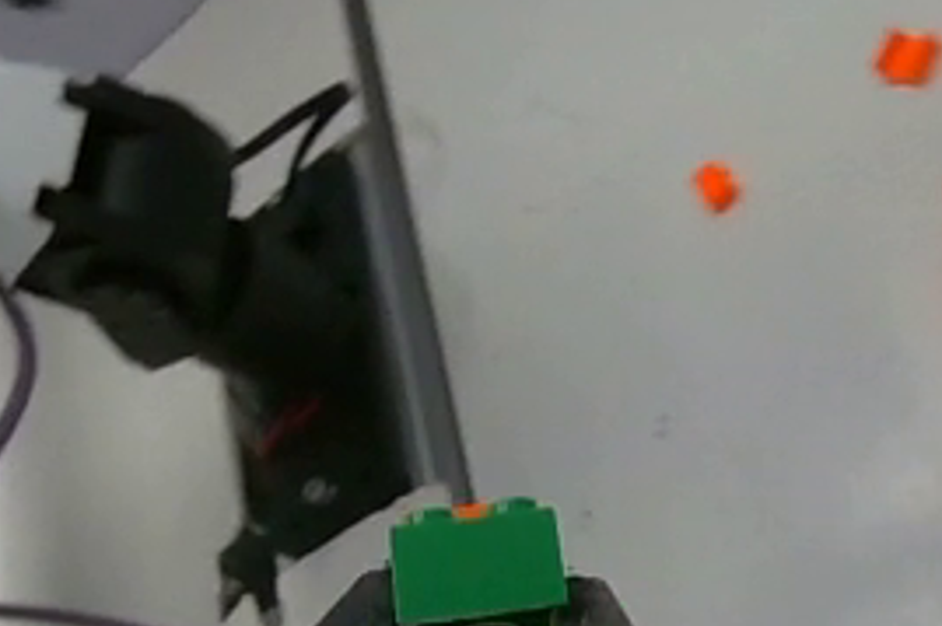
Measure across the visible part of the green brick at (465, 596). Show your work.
Real size ≈ 1.6 cm
Endpoints: (399, 605), (565, 583)
Size in pixels = √((565 - 399)² + (605 - 583)²) = 167 px
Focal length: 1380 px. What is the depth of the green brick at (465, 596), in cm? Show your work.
Distance = focal length × real size / size in pixels = 1380 × 1.6 / 167 = 13.2 cm
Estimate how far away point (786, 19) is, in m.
0.509
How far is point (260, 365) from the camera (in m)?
0.578
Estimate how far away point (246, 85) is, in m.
0.740
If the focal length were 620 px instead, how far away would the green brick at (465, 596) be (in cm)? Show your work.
Distance = focal length × real size / size in pixels = 620 × 1.6 / 167 = 5.9 cm
